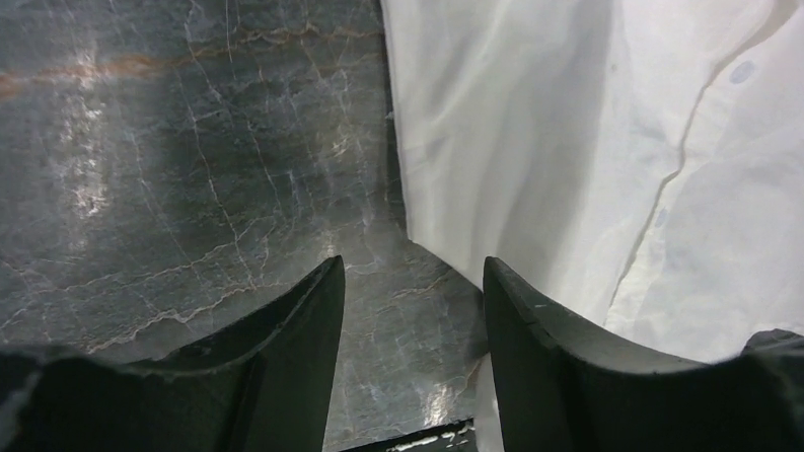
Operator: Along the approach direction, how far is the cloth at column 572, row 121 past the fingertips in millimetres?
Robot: Looks like 88 mm.
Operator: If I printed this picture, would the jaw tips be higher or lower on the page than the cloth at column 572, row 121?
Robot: The jaw tips are lower in the picture.
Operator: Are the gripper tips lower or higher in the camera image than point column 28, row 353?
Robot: In the camera image, the gripper tips appear higher than point column 28, row 353.
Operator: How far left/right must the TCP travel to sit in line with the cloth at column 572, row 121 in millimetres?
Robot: That's 76 mm right.
